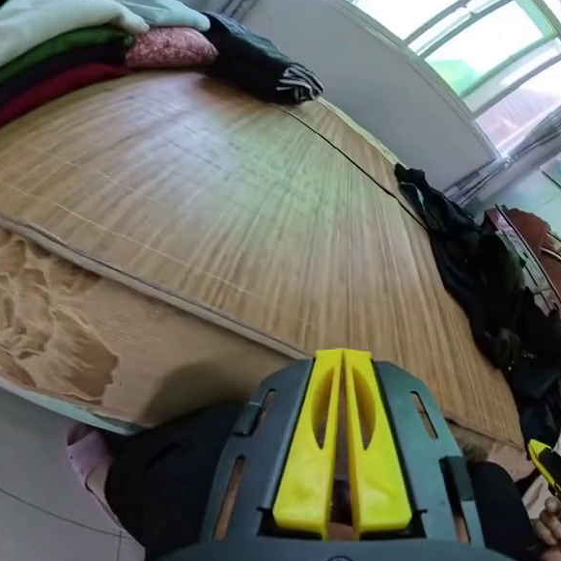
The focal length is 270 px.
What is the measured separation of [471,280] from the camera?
3.933 ft

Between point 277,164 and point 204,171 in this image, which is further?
point 277,164

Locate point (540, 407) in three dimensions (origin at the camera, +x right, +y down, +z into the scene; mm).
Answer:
(1255, 539, 800)

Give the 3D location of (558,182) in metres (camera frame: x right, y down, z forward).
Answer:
(3.491, -1.705, 2.350)

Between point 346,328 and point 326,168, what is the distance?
76.9 cm

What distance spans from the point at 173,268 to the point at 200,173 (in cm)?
29.5

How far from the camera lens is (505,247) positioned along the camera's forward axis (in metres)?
1.07

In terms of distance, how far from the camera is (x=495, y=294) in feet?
3.53

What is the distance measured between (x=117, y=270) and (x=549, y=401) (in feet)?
5.58

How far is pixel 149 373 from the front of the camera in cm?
37.4

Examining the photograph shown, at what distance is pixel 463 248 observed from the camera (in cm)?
133.0

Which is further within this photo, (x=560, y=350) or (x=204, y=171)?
(x=560, y=350)

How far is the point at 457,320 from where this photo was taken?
0.94 meters

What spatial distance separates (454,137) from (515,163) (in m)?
1.04

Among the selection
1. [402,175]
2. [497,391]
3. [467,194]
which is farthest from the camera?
[467,194]

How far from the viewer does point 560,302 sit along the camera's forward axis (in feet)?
5.46

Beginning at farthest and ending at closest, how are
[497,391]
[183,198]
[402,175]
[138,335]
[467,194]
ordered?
[467,194] → [402,175] → [497,391] → [183,198] → [138,335]

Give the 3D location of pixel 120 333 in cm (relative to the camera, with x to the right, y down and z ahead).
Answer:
(-22.6, 5.8, 34.9)

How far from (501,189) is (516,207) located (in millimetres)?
505

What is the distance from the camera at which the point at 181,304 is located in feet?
1.20

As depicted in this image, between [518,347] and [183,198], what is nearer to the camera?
[183,198]

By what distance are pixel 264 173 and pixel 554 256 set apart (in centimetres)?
331.8

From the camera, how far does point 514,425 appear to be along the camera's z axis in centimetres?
73.2
